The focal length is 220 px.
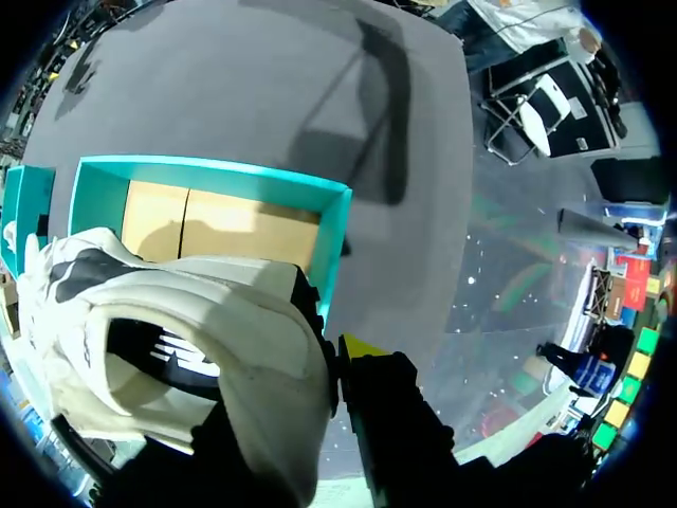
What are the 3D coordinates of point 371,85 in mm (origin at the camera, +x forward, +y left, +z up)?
(323, -76, 309)

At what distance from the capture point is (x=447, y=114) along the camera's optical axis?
353 mm

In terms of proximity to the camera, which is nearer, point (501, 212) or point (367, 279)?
point (367, 279)

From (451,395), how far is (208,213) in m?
1.913

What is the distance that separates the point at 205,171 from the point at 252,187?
60 millimetres

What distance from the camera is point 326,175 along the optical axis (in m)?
0.328

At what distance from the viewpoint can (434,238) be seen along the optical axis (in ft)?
1.212

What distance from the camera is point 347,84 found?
1.039 ft

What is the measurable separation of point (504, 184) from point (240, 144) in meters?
1.781

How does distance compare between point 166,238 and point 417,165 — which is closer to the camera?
point 166,238

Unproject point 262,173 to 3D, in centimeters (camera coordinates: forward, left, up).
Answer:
(18.2, 5.9, 7.0)

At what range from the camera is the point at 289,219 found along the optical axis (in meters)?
0.322

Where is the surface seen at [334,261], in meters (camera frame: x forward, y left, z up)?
(0.203, -0.004, -0.008)

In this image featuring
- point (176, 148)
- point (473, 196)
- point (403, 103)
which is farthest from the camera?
point (473, 196)

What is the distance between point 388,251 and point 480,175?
137.5cm

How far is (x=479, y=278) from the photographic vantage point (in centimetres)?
124.4

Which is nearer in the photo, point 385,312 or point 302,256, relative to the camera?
point 302,256

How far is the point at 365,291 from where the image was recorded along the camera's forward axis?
35.7 cm

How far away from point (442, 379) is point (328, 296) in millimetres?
1573

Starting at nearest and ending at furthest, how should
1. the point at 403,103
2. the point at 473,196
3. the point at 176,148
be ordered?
the point at 176,148, the point at 403,103, the point at 473,196

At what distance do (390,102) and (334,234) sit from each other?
308 mm

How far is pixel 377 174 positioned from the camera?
1.119ft

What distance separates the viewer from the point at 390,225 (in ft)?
1.158
